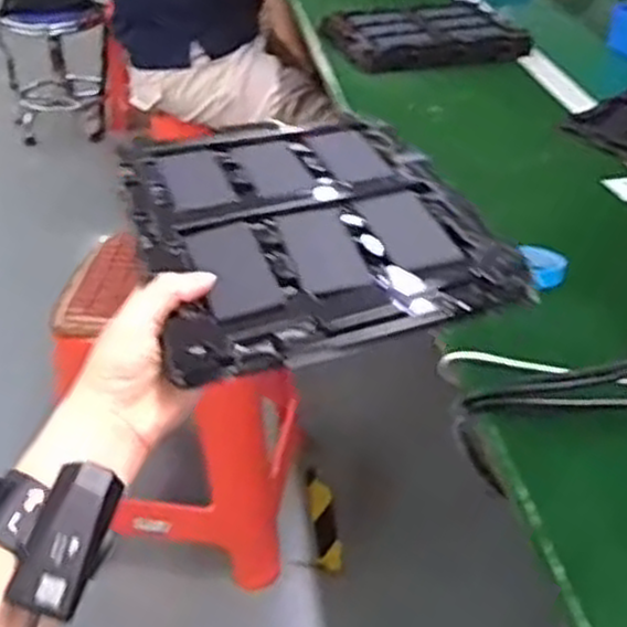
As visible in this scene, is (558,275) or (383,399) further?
(383,399)

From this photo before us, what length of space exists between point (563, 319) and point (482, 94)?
0.542 metres

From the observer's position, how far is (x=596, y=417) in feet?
2.152

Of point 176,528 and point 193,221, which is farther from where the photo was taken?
point 176,528

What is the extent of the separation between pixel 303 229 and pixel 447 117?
65.6 centimetres

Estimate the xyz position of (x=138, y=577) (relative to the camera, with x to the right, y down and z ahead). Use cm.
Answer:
(-28.2, 42.6, 139.6)

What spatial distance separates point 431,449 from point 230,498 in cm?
33.8

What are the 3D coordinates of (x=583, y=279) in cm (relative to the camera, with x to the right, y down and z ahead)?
(26.8, -3.3, 85.4)

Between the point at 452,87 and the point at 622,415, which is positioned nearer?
the point at 622,415

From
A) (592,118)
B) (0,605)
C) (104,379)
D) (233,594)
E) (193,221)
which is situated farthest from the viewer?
(233,594)

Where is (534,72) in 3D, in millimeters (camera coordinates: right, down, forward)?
(339, -369, 1312)

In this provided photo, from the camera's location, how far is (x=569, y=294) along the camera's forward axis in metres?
0.836

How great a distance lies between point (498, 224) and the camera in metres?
0.950

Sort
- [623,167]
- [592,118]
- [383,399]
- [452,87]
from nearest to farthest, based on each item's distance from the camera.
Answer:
1. [623,167]
2. [592,118]
3. [452,87]
4. [383,399]

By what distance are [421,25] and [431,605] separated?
91.9 centimetres

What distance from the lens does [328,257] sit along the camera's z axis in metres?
0.541

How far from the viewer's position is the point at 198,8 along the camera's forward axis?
6.054ft

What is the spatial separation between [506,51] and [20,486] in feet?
3.765

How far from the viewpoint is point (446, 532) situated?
4.357 ft

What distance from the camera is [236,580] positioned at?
56.21 inches

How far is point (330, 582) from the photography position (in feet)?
4.908

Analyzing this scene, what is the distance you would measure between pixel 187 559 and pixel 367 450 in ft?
1.369

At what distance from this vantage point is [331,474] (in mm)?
1707
